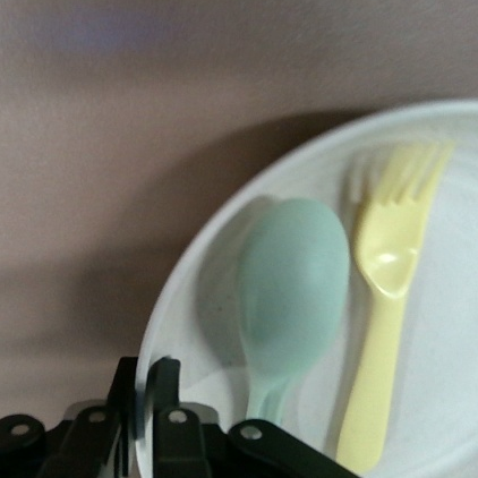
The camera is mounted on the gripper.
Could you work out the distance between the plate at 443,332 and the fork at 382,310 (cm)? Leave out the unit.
3.8
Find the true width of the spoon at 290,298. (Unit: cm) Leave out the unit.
3.6
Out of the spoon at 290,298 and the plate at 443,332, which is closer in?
spoon
